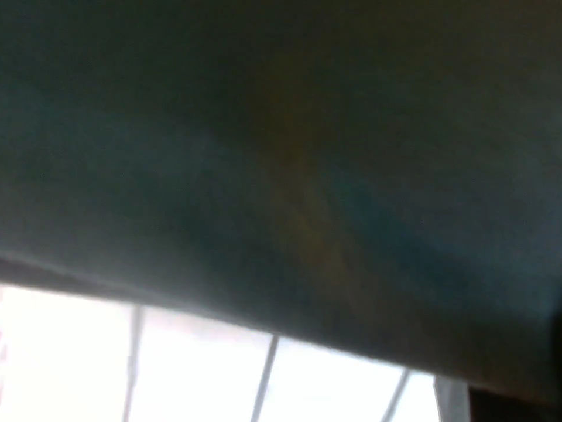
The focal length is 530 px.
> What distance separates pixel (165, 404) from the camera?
7.8 inches.
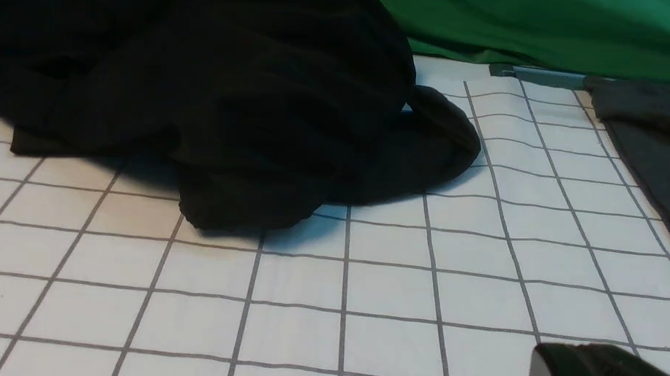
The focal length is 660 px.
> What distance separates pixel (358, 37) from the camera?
16.7 inches.
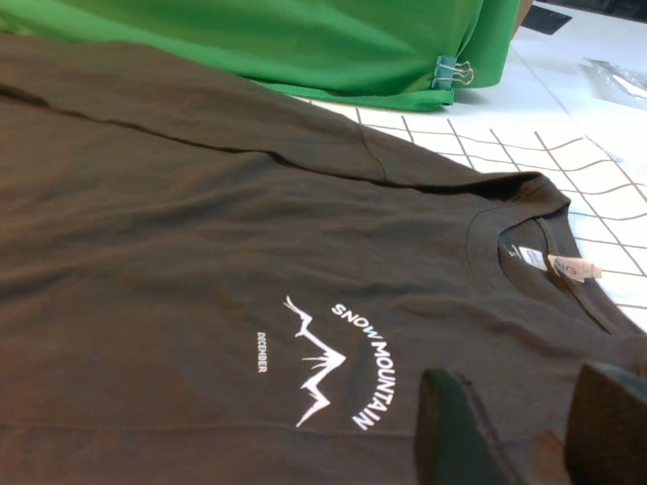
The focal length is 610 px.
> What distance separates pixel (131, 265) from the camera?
14.2 inches.
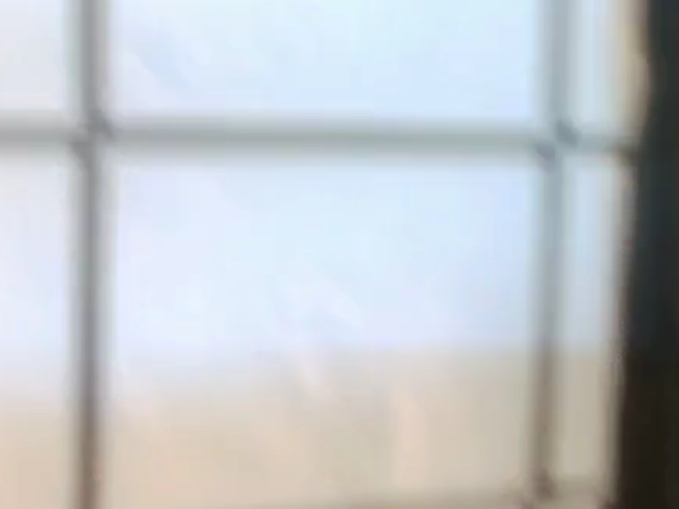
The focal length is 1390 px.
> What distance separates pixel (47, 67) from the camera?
5.1 inches.
